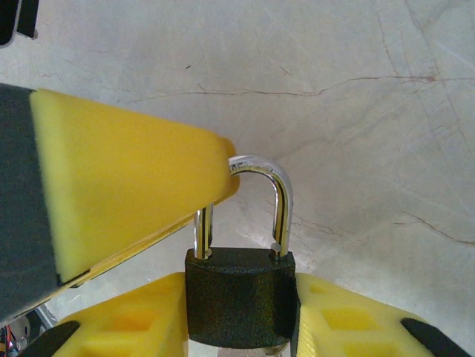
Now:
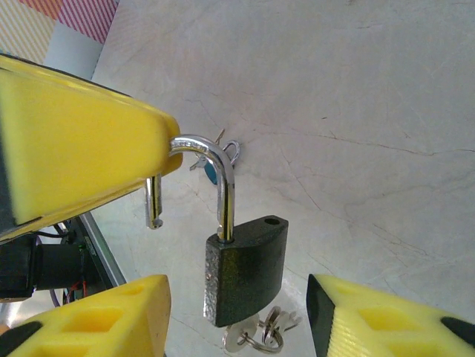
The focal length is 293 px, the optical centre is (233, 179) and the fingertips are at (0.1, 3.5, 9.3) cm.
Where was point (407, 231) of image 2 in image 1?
[307, 206]
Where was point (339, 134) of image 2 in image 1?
[208, 86]
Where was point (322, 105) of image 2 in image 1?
[182, 50]
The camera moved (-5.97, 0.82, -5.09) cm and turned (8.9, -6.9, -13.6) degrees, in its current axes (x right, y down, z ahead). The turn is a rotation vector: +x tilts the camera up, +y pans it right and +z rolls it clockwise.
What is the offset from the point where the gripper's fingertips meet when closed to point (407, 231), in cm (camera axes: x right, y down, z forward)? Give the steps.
Match in image 1: (307, 206)
Lens distortion: small
Without the rotation = (307, 206) rotated by (-8.9, 6.9, 13.6) degrees = (334, 277)
Shift in x = 334 - 407 = -73 px
Pixels from centre = 334 - 233 = 101 px
Depth = (focal length * move right - pixels from centre * move ahead) / shift = (293 * (-5.97) - 101 * (-5.09)) / (-73) = (-1749.21 - (-514.09)) / (-73) = -1235.12 / (-73) = 16.9 cm
Right of the camera = (x - centre x) * depth / focal length = (407 - 233) * 16.9 / 293 = 10.0 cm
Down from the camera = (y - centre y) * depth / focal length = (231 - 179) * 16.9 / 293 = 3.0 cm
From the fingertips = (right, down, depth) - fingertips = (10.0, 3.0, 16.9) - (0.1, 3.5, 9.3) = (9.9, -0.5, 7.6) cm
Between the fingers? no
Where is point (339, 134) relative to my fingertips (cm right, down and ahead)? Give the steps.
Match in image 1: (208, 86)
Lens distortion: small
Without the rotation = (208, 86) rotated by (-8.9, 6.9, 13.6) degrees = (260, 135)
Shift in x = 260 - 339 = -79 px
Pixels from centre = 260 - 233 = 27 px
Depth = (focal length * move right - pixels from centre * move ahead) / shift = (293 * (-5.97) - 27 * (-5.09)) / (-79) = (-1749.21 - (-137.43)) / (-79) = -1611.78 / (-79) = 20.4 cm
Right of the camera = (x - centre x) * depth / focal length = (339 - 233) * 20.4 / 293 = 7.4 cm
Down from the camera = (y - centre y) * depth / focal length = (134 - 179) * 20.4 / 293 = -3.1 cm
From the fingertips = (right, down, depth) - fingertips = (7.4, -3.1, 20.4) - (0.1, 3.5, 9.3) = (7.3, -6.6, 11.1) cm
Between the fingers? no
